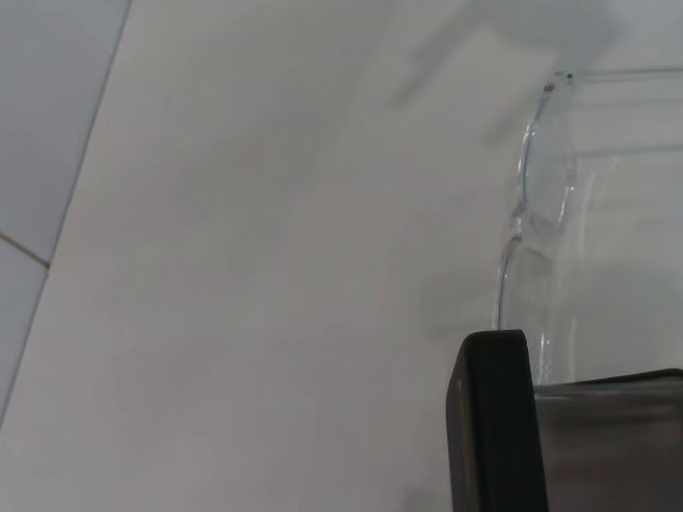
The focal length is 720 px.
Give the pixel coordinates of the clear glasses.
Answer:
(544, 193)

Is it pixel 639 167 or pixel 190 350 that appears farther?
pixel 190 350

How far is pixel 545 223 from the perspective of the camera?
1.058ft

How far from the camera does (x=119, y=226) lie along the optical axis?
45.7 cm

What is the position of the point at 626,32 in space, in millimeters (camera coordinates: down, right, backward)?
(-107, 136, -353)

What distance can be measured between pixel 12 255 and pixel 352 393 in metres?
0.243

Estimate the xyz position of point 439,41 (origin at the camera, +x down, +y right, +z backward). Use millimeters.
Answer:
(-120, 54, -409)

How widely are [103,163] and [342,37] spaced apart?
18.5 centimetres

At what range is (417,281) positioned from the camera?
338 mm

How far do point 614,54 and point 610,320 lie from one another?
0.453 feet

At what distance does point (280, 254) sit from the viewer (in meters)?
0.386

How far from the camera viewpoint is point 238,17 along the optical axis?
20.08 inches

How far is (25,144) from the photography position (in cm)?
46.6

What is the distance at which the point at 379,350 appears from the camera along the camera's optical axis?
0.329m

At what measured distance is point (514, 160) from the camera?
0.347 metres

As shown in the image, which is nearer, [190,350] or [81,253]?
[190,350]

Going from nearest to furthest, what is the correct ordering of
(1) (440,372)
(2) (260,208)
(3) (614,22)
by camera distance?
(1) (440,372) < (3) (614,22) < (2) (260,208)

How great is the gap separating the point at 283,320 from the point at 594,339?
0.488 feet
